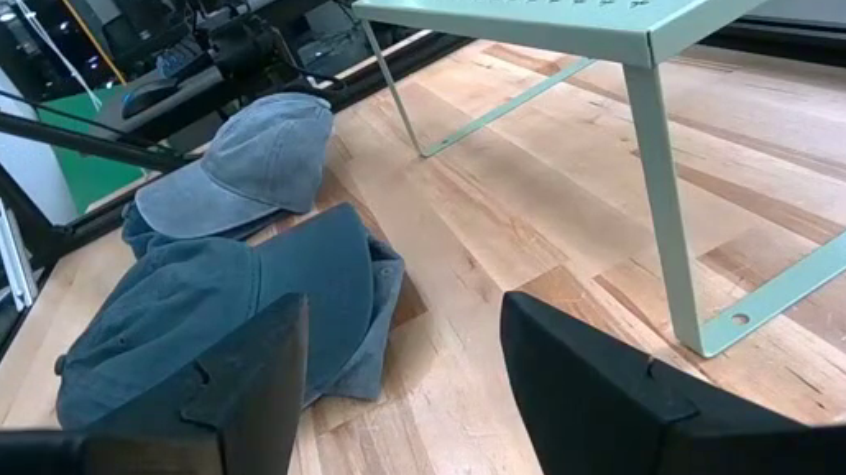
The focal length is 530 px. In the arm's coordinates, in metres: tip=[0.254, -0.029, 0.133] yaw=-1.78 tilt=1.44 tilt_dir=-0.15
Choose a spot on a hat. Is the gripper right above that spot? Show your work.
Hat: pixel (255, 178)
Where the gripper would land: below the picture
Offset right in the picture ≈ -0.164 m
Offset up in the picture ≈ 0.389 m
Picture right, in the arm's axes = (cos(yaw), sin(yaw)) = (cos(-1.78), sin(-1.78)) = (-0.208, -0.978)
Picture up, in the arm's axes = (-sin(yaw), cos(yaw)) = (0.978, -0.208)
Move = offset right × picture right + offset up × picture up = -0.164 × (-0.208, -0.978) + 0.389 × (0.978, -0.208) = (0.415, 0.079) m
Goal = tip + move = (0.254, -0.029) + (0.415, 0.079) = (0.669, 0.050) m
Distance to move = √(0.415² + 0.079²) = 0.422 m
Lined up (within 0.02 m)? 0.422 ≥ 0.02, so no
